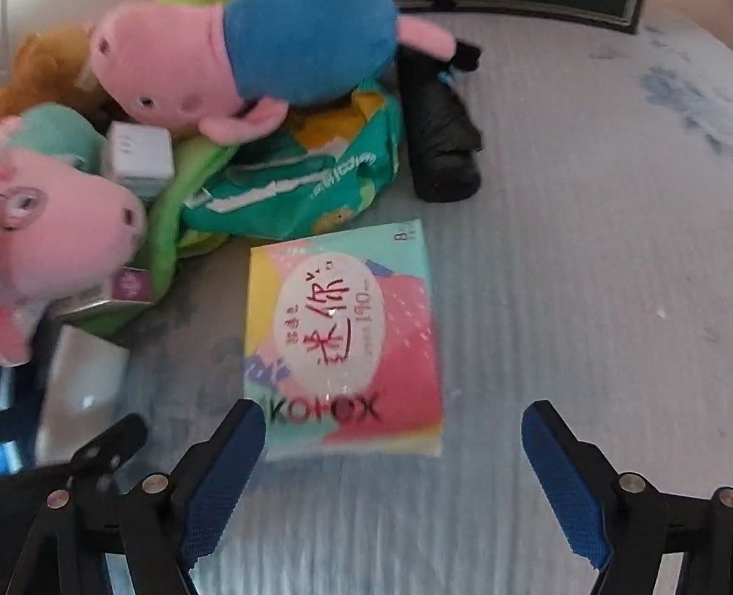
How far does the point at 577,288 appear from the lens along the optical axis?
0.482 feet

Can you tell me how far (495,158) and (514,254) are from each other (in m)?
0.060

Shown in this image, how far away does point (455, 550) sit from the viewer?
11.7 centimetres

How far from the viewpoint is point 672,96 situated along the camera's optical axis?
180 millimetres

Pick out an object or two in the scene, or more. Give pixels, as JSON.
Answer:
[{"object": "packet", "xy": [343, 336]}]

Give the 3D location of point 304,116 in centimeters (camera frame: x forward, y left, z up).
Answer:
(20.8, 3.9, 10.8)

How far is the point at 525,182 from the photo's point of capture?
0.570ft

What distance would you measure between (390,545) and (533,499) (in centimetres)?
5.7

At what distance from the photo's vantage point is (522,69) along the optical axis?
0.692 feet

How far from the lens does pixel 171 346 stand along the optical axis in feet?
0.591

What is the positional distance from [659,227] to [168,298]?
0.872 ft

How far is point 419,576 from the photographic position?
115 mm

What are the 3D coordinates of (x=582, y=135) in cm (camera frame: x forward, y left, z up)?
(17.8, -12.2, 9.4)

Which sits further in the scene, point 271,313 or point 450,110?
point 450,110

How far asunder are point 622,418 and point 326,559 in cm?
13.1

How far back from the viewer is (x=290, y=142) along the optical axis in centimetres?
20.3

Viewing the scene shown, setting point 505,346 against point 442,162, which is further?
point 442,162
